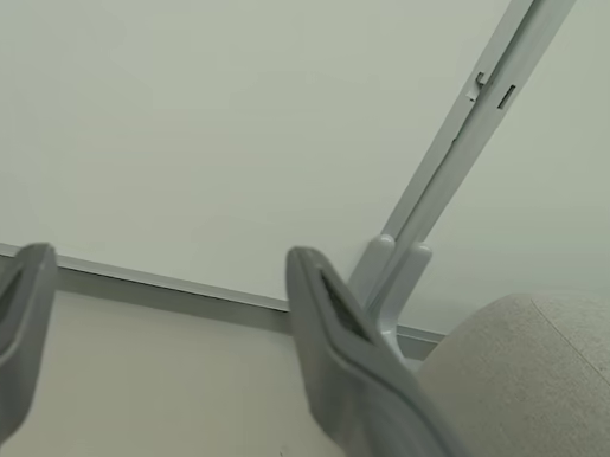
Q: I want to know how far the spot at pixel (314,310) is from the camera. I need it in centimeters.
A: 9.5 centimeters
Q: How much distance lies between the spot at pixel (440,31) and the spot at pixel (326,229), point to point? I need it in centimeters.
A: 30.5 centimeters
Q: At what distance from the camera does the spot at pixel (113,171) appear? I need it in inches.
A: 29.7 inches
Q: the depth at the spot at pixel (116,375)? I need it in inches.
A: 30.0 inches
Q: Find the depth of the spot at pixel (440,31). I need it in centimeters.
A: 79.4 centimeters
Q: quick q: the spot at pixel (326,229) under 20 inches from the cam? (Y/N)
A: N
